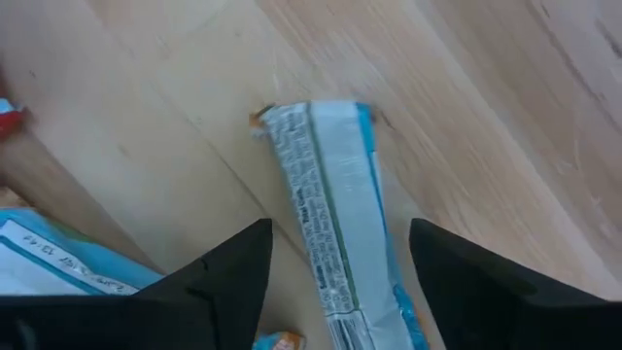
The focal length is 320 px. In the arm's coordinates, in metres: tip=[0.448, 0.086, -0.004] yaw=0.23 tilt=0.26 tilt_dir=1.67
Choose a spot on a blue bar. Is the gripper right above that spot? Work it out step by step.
Blue bar: at (336, 224)
Where the gripper would land: (343, 230)
Gap right in the picture: about -0.003 m
Gap up in the picture: about 0.005 m
Picture right, in the arm's axes = (cos(yaw), sin(yaw)) = (cos(0.23), sin(0.23)) = (0.974, 0.228)
Picture up, in the arm's axes = (-sin(yaw), cos(yaw)) = (-0.228, 0.974)
Move = gap right * picture right + gap up * picture up = -0.003 * (0.974, 0.228) + 0.005 * (-0.228, 0.974) = (-0.004, 0.004) m
Target = tip + move = (0.448, 0.086) + (-0.004, 0.004) = (0.444, 0.090) m
Distance to move = sqrt((-0.004)^2 + 0.004^2) = 0.006 m
Lined up (within 0.02 m)? 0.006 < 0.02, so yes
